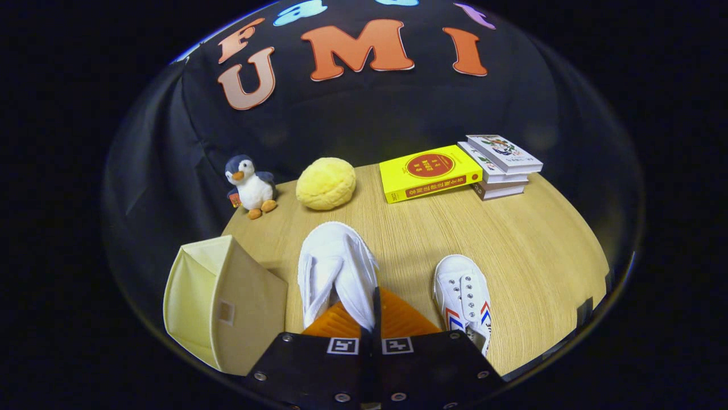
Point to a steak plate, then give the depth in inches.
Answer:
This photo doesn't show any steak plate.
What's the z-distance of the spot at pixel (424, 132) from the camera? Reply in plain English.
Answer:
About 23.8 inches.
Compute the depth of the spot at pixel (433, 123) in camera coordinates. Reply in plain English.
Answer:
Depth: 22.6 inches.
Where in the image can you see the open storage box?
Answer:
(227, 302)
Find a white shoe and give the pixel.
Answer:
(336, 267)
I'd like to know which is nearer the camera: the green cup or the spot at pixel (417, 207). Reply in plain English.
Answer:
I can't tell, because I don't see any green cup.
